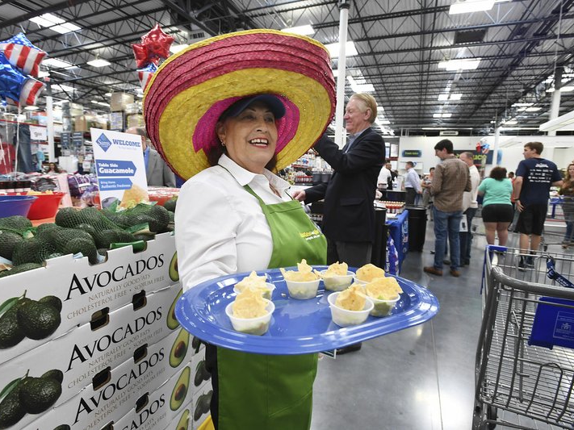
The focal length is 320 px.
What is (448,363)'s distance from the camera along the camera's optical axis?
282 centimetres

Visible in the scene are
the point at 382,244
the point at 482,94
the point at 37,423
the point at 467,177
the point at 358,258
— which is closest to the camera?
the point at 37,423

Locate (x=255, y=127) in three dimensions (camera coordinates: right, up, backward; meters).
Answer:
(-0.13, 0.35, -1.30)

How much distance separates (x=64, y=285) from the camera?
0.98 m

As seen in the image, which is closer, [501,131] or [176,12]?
[176,12]

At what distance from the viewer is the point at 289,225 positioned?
132cm

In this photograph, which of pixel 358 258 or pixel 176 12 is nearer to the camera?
pixel 358 258

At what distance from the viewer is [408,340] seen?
10.5 ft

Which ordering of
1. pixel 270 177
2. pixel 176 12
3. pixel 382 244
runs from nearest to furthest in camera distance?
pixel 270 177 → pixel 382 244 → pixel 176 12

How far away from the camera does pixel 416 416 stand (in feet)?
7.15

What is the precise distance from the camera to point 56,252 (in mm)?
1094

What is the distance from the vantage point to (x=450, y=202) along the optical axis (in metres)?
5.07

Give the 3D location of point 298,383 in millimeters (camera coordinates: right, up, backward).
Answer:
(40, -628, -1211)

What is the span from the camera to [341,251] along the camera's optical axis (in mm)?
2814

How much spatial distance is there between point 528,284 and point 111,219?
1654 millimetres

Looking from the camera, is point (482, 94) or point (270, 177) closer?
point (270, 177)

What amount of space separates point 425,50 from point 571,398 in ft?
46.9

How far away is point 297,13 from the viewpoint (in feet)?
35.0

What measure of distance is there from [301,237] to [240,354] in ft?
1.65

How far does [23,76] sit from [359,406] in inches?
128

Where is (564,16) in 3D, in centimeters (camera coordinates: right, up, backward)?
(838, 601, -1014)

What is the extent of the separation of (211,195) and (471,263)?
6224 mm

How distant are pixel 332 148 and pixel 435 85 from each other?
1882 centimetres
